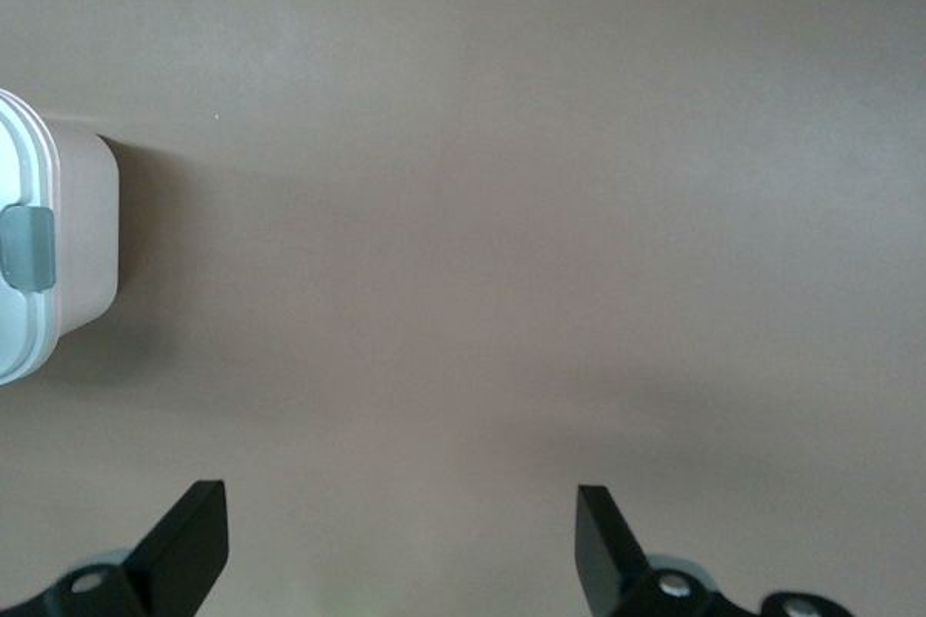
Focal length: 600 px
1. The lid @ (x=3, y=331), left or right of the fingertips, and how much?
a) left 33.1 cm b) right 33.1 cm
a
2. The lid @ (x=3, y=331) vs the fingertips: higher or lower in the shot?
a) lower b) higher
b
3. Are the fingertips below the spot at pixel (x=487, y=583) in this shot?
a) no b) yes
a
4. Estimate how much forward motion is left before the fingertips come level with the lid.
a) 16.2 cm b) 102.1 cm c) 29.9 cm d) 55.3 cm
c
